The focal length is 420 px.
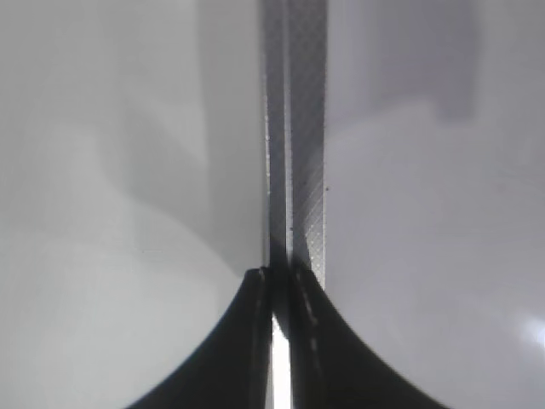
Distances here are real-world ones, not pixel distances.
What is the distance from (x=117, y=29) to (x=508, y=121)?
0.366ft

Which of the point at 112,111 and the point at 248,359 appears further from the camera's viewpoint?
the point at 112,111

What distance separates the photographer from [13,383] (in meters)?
0.14

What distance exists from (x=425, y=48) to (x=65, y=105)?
0.10 m

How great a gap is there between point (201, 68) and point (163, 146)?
2.4 centimetres

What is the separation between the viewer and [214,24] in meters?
0.11

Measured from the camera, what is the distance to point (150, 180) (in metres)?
0.12

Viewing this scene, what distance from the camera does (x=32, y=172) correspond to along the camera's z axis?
0.12m

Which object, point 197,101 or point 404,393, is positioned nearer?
point 404,393

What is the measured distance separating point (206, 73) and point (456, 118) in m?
0.07

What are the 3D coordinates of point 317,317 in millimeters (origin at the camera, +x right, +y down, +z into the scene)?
(9, 27, 89)

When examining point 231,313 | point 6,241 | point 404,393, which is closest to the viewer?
point 404,393

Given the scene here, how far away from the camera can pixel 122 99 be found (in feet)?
0.38

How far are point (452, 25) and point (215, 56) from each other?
6.4 cm

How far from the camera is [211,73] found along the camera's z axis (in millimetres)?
115

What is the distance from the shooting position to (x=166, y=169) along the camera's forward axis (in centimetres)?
12.3

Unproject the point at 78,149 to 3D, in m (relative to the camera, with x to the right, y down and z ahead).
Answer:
(-0.056, -0.012, 0.121)

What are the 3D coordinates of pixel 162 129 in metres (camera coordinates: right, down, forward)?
(-0.032, -0.018, 0.119)

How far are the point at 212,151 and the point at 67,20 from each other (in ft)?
0.17

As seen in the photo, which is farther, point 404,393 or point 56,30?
point 56,30

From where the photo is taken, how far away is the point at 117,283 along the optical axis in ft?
0.44

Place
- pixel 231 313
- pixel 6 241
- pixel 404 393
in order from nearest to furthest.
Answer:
1. pixel 404 393
2. pixel 231 313
3. pixel 6 241

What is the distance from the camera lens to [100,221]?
12.7cm
